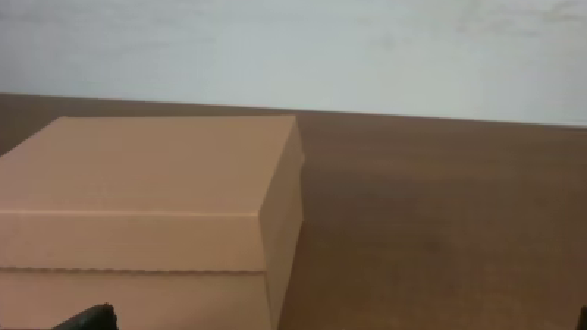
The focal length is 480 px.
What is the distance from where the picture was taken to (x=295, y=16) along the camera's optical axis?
0.60 metres

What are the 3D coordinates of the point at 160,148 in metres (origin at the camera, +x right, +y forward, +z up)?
(-0.091, 0.347, 0.012)

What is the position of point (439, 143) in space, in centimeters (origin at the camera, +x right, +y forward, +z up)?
(17.1, 54.0, 2.6)

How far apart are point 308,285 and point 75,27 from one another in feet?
1.82

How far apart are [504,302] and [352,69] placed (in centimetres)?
37.1

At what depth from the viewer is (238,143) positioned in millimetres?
347

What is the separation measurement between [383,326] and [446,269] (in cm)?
7.6

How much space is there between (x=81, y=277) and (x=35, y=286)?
0.110ft

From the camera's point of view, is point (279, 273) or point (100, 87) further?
point (100, 87)

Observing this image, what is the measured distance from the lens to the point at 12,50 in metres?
0.76

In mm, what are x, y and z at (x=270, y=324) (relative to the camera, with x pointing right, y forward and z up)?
(-13, 313, -103)

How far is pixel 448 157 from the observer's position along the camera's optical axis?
507mm

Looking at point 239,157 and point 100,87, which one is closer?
point 239,157

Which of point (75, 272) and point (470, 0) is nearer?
point (75, 272)

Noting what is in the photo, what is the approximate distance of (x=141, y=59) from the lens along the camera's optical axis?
70.2 cm

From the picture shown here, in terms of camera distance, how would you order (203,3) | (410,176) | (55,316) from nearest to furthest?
(55,316), (410,176), (203,3)

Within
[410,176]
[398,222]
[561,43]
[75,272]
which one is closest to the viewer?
[75,272]

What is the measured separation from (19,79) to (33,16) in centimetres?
11.6

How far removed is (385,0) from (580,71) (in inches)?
9.72

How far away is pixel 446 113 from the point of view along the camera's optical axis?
0.60 meters

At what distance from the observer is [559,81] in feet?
1.76

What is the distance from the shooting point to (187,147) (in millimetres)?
346

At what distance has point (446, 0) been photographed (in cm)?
53.3
